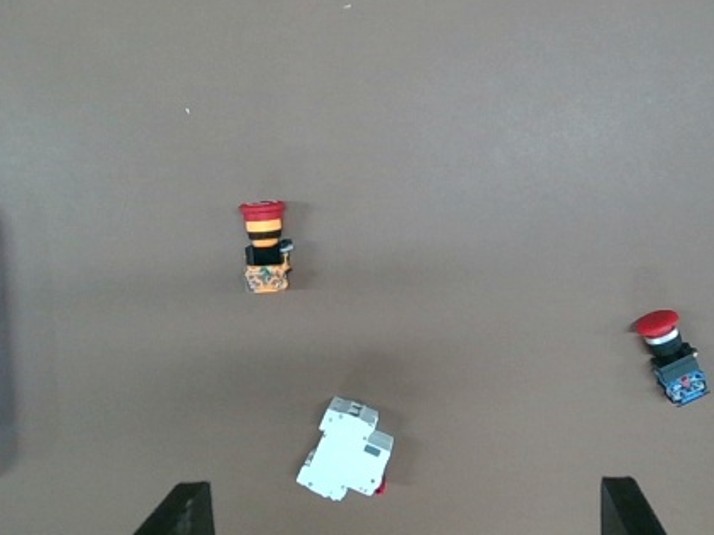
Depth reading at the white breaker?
about 56.9 cm
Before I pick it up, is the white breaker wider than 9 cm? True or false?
false
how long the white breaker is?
about 8.3 cm
